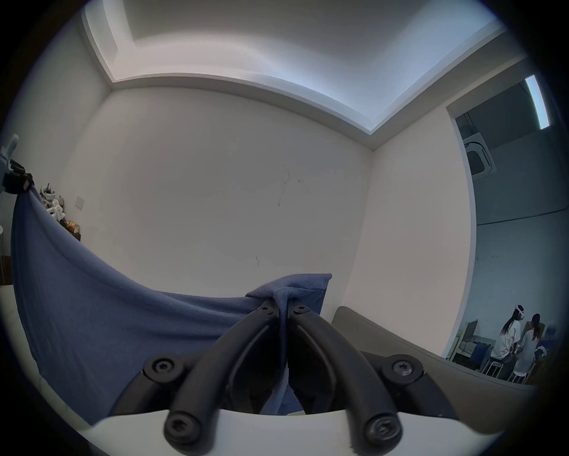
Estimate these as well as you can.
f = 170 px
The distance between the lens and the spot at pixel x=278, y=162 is 1.128 m.
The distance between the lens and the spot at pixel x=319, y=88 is 1.156 m.
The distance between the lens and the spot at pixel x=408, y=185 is 0.842 m.
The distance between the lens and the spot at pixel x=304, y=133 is 1.199 m.
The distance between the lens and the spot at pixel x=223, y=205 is 1.024 m.
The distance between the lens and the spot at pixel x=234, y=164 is 1.063 m.
